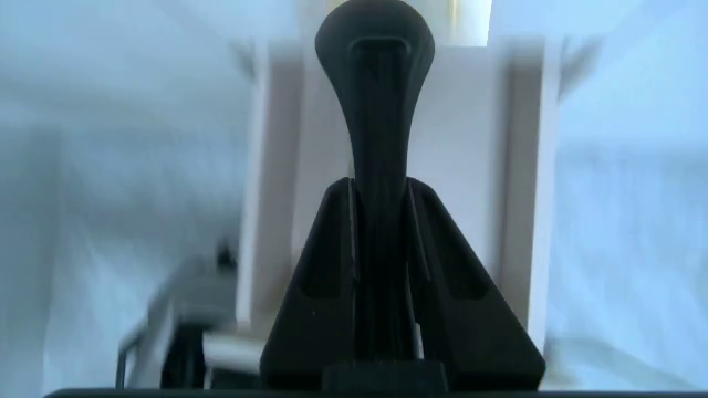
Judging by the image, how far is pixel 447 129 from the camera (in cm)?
55.5

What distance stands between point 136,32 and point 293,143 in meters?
0.262

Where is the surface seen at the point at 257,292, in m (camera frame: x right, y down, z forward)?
(-0.124, 0.122, 0.475)

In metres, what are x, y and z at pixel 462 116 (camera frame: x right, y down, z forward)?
(0.172, -0.128, 0.550)

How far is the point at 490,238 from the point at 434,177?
0.126 meters

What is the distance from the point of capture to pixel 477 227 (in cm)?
55.1

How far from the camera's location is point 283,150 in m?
0.523

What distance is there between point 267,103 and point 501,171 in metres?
0.355

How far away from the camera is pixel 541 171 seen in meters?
0.430

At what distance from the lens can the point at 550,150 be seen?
1.407ft

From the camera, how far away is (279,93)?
0.476 m

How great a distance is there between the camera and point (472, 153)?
556 millimetres

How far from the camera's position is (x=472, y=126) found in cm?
54.8

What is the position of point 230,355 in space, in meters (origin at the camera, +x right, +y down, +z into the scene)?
(-0.141, 0.182, 0.420)

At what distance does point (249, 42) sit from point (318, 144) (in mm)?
253

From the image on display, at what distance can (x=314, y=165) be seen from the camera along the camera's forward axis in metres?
0.581

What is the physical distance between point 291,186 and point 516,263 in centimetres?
34.2
